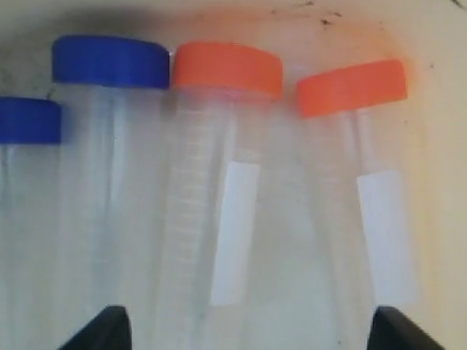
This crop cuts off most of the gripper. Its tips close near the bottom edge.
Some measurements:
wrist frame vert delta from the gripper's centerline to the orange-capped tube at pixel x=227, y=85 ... Up by 2 inches.
